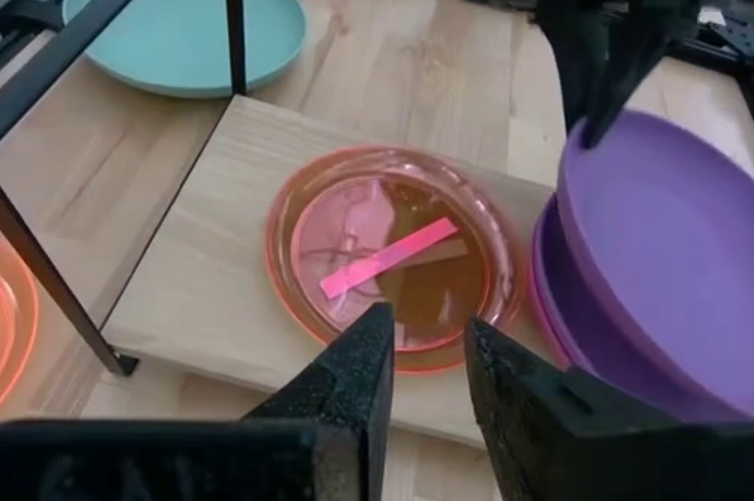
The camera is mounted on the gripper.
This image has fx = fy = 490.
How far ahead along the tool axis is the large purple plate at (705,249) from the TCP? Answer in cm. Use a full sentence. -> Ignoring sideways offset, the large purple plate at (705,249) is ahead of the fingertips along the gripper's axis by 19.2 cm.
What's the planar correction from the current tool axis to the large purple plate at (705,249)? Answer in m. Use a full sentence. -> Aligning the claw with the large purple plate at (705,249) in the gripper's frame takes 0.200 m to the right and 0.061 m down.
